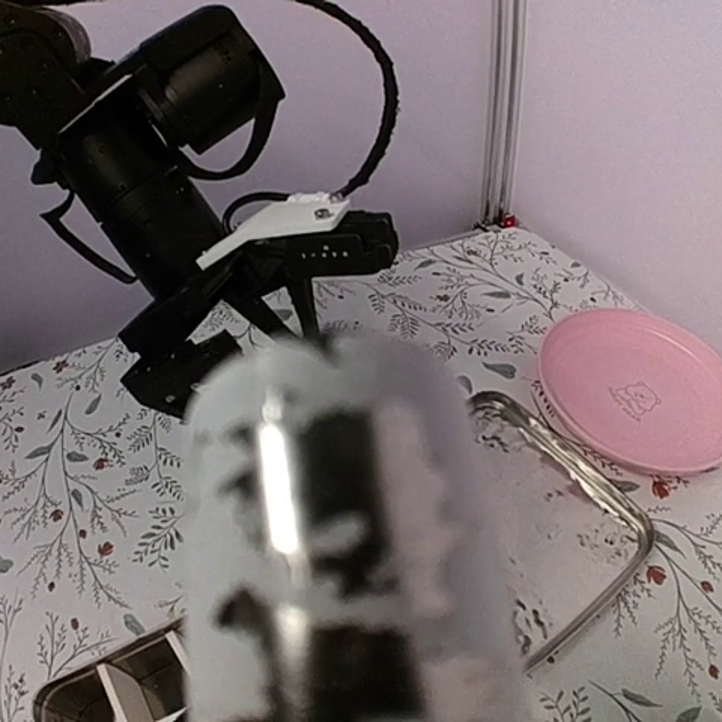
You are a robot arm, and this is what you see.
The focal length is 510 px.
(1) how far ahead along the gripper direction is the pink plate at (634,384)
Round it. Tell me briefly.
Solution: Roughly 11 in ahead of the tips.
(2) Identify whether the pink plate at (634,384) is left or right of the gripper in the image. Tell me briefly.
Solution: My answer: right.
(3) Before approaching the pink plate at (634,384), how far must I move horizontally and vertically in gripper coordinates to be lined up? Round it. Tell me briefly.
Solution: Shift 10 in right and 4 in down.
